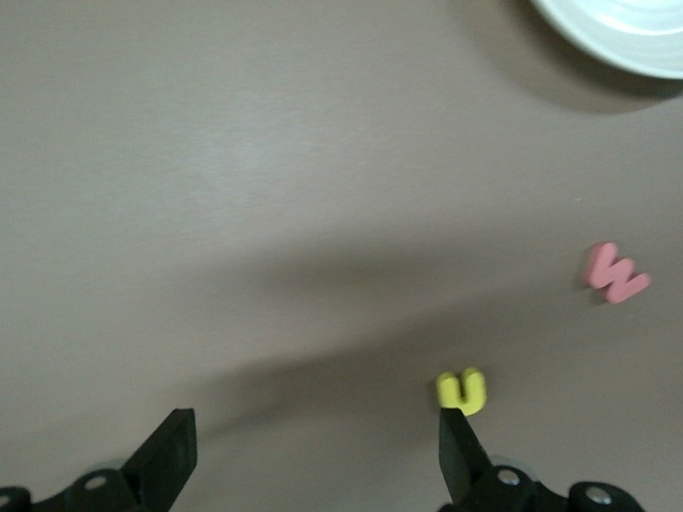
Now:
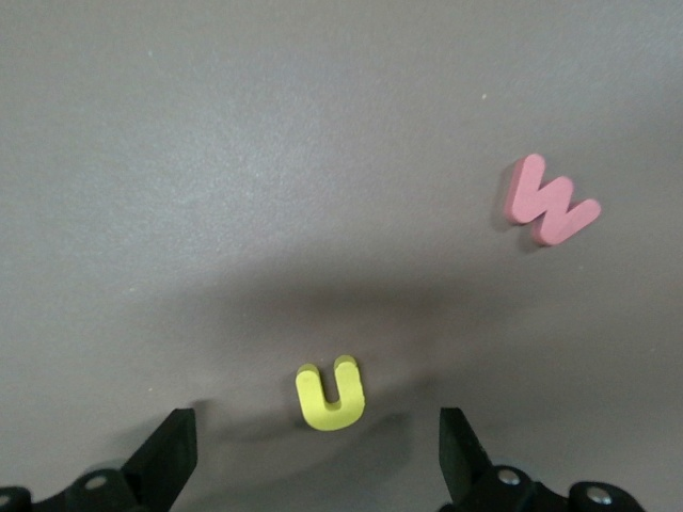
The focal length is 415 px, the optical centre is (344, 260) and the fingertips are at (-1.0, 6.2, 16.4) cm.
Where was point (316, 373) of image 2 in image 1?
[455, 379]
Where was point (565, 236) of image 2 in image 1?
[623, 297]
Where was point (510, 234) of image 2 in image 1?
[585, 292]
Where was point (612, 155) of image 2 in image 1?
[662, 244]
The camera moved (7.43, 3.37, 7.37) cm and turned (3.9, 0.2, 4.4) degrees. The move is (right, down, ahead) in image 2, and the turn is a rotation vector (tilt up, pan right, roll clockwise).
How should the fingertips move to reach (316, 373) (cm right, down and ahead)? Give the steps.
In image 1: (455, 379)
Lens distortion: small
Without the rotation = (455, 379) rotated by (-3.9, -0.2, -4.4) degrees = (466, 401)
Shift in x = 466 - 316 = 150 px
Pixels from centre = 466 - 344 = 122 px
Depth = (focal length * move right - pixels from centre * move ahead) / shift = (415 * 7.43 - 122 * 7.37) / 150 = (3083.45 - 899.14) / 150 = 2184.31 / 150 = 14.6 cm
Right of the camera = (x - centre x) * depth / focal length = (316 - 344) * 14.6 / 415 = -1.0 cm
Down from the camera = (y - centre y) * depth / focal length = (373 - 260) * 14.6 / 415 = 4.0 cm
From the fingertips = (right, down, depth) - fingertips = (-1.0, 4.0, 14.6) - (-1.0, 6.2, 16.4) = (0.0, -2.2, -1.8) cm
Between the fingers? no
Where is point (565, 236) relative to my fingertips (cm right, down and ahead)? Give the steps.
In image 1: (623, 297)
Lens distortion: small
Without the rotation = (623, 297) rotated by (-3.9, -0.2, -4.4) degrees = (626, 304)
Shift in y = 304 - 236 = 68 px
Pixels from centre = 304 - 260 = 44 px
Depth = (focal length * move down - pixels from centre * move ahead) / shift = (415 * 3.37 - 44 * 7.37) / 68 = (1398.55 - 324.28) / 68 = 1074.27 / 68 = 15.8 cm
Right of the camera = (x - centre x) * depth / focal length = (565 - 344) * 15.8 / 415 = 8.4 cm
Down from the camera = (y - centre y) * depth / focal length = (236 - 260) * 15.8 / 415 = -0.9 cm
From the fingertips = (right, down, depth) - fingertips = (8.4, -0.9, 15.8) - (-1.0, 6.2, 16.4) = (9.4, -7.1, -0.6) cm
Between the fingers? no
